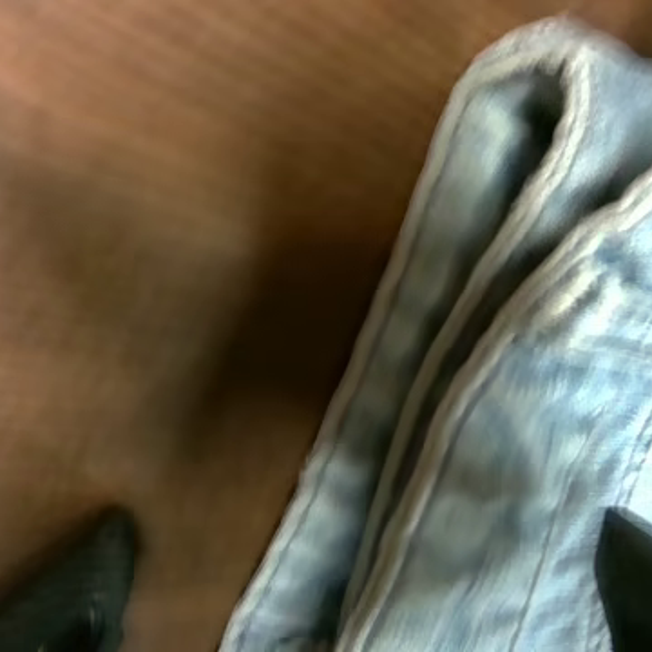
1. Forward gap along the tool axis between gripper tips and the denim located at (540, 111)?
28 mm
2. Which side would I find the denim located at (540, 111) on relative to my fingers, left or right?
right
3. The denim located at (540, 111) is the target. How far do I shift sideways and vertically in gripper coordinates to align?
right by 28 mm, up by 62 mm
